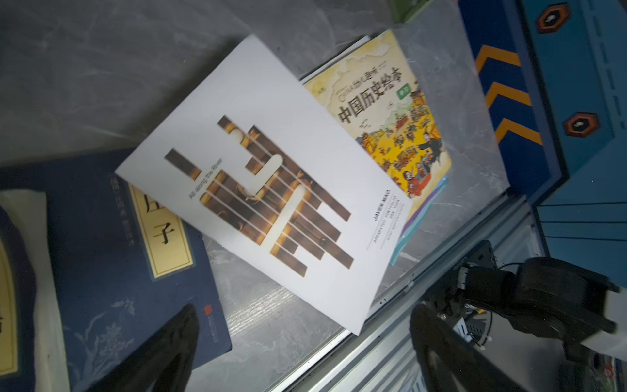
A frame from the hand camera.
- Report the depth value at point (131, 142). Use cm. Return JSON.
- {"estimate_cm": 19.8}
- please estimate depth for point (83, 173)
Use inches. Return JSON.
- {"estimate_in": 6.8}
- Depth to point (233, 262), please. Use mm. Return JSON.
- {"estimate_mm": 225}
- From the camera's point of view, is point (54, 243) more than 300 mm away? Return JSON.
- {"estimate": false}
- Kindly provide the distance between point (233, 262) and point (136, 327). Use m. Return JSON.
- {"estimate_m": 0.086}
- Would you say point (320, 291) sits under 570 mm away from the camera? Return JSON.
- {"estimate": true}
